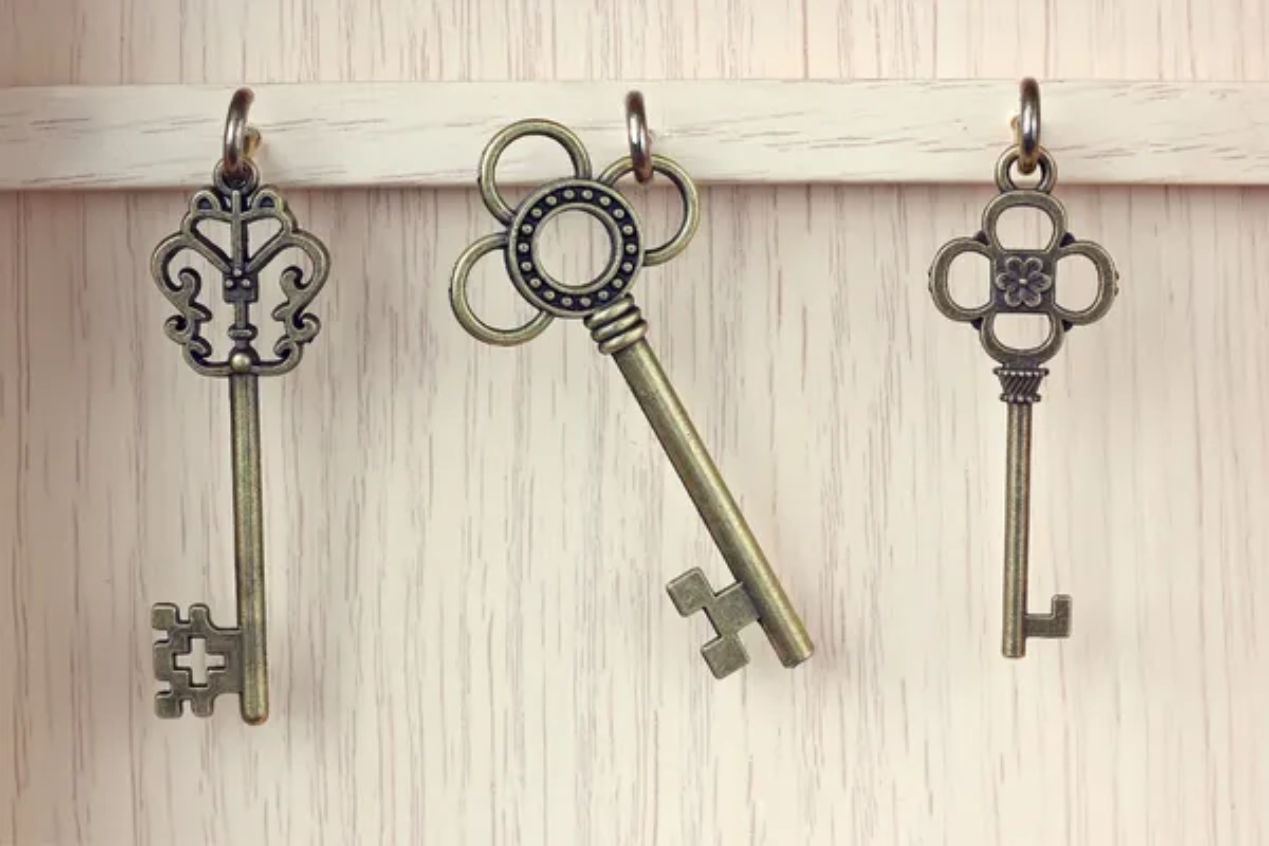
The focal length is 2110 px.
Could a parallel gripper set to 1 centimeter close around the filigree key bow @ (240,276)?
[1] Yes
[2] No
[2] No
How far should the jaws open to grab the key shaft @ (701,476) (cm)?
0.5 centimeters
What's the depth of the filigree key bow @ (240,276) in this frame?
[1] 41.1 centimeters
[2] 27.8 centimeters
[2] 27.8 centimeters
Actual length of the key shaft @ (701,476), please.
[1] 16.4 centimeters
[2] 9.2 centimeters
[3] 5.2 centimeters
[3] 5.2 centimeters
For the log: distance between the key shaft @ (701,476) and the filigree key bow @ (240,276)?
[1] 16.9 centimeters
[2] 6.6 centimeters
[3] 10.6 centimeters
[4] 4.1 centimeters
[2] 6.6 centimeters
